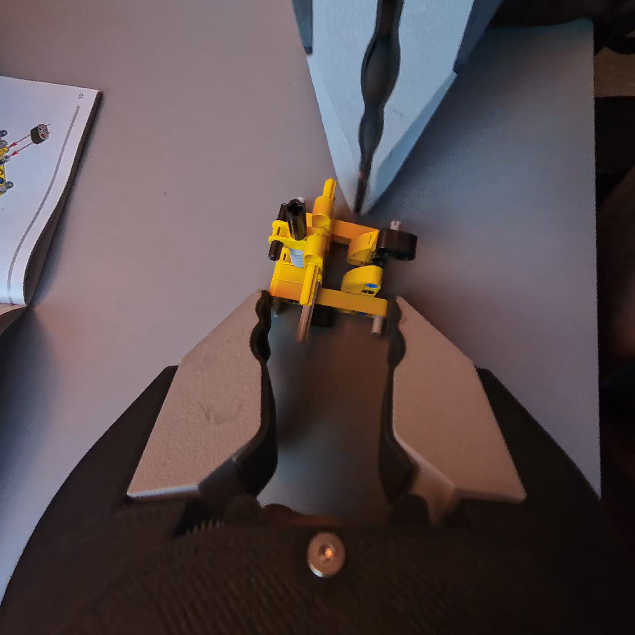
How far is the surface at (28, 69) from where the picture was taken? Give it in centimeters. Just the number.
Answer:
18.2
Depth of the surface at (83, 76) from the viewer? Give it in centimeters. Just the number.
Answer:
18.3
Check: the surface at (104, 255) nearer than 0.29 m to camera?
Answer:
Yes
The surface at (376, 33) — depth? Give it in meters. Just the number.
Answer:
0.125
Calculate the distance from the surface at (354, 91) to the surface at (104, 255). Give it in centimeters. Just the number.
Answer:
13.2
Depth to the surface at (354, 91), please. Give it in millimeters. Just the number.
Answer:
134
